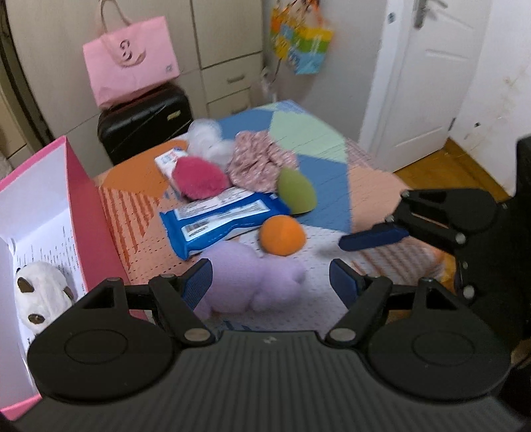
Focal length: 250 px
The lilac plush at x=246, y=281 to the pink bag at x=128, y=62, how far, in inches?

Roughly 33.0 inches

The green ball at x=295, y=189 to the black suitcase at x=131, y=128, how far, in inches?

Roughly 28.0 inches

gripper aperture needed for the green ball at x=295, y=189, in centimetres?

Roughly 3.7 centimetres

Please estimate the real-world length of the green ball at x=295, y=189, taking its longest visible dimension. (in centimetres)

Roughly 5.6 centimetres

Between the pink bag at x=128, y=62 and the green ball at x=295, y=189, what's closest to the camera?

The green ball

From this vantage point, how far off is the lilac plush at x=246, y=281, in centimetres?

Roughly 20.4 centimetres

